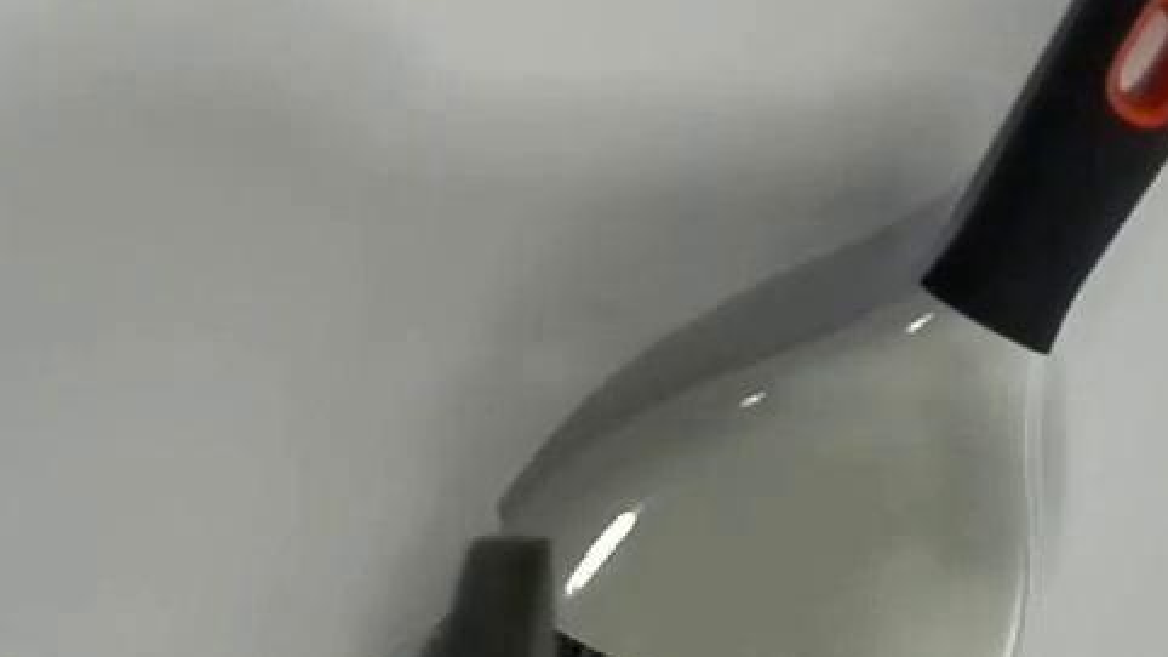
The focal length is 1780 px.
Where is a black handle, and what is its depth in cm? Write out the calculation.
Pixel: (1147, 44)
Edges: (1031, 82), (1161, 167)
Size in pixels = √((1161 − 1031)² + (167 − 82)²) = 155 px
Actual size ≈ 3.5 cm
Depth = focal length × actual size ÷ size in pixels = 1780 × 3.5 ÷ 155 = 40.2 cm
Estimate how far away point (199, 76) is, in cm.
41.2
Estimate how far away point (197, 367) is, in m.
0.443
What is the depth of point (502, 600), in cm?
14.2
